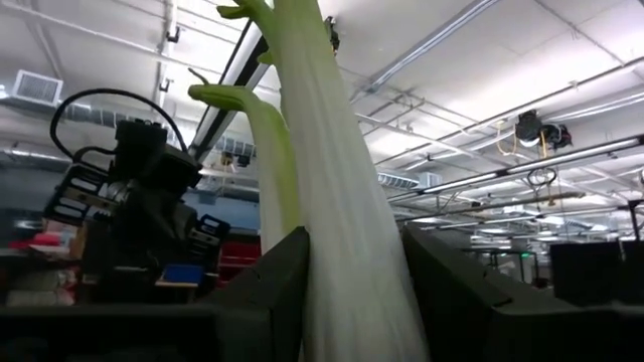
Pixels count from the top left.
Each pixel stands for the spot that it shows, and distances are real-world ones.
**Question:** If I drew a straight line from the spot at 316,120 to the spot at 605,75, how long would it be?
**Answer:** Just about 12.9 feet.

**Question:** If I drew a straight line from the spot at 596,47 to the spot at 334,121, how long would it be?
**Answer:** Just about 11.6 feet.

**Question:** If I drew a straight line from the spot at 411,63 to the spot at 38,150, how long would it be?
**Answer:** Just about 15.9 feet.

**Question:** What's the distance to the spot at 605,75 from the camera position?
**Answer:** About 9.7 feet.

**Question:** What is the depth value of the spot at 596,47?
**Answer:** Around 8.7 feet.

